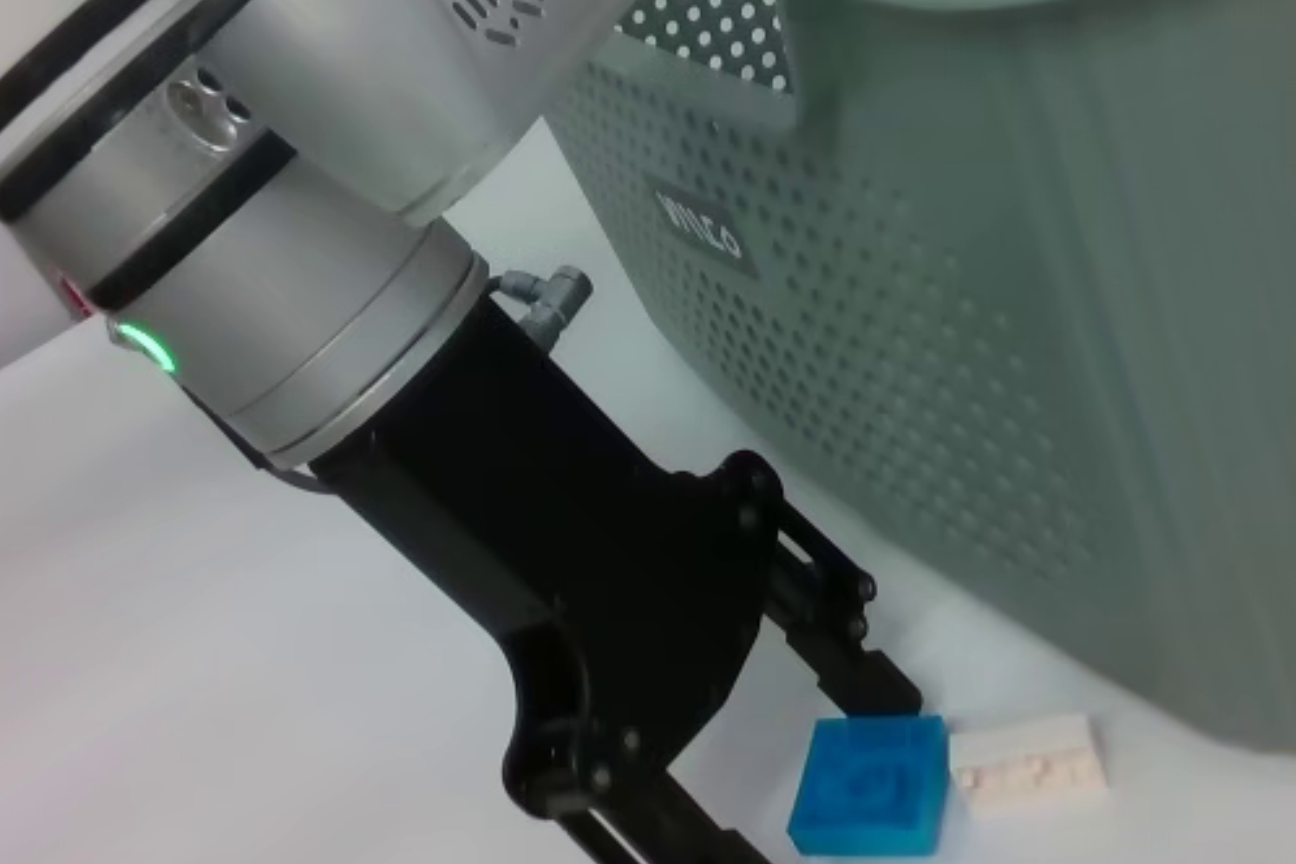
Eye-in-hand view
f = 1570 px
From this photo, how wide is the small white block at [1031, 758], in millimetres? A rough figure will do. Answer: 16
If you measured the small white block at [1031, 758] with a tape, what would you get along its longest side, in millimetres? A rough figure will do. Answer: 33
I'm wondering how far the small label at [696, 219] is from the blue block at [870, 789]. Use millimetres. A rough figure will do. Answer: 143
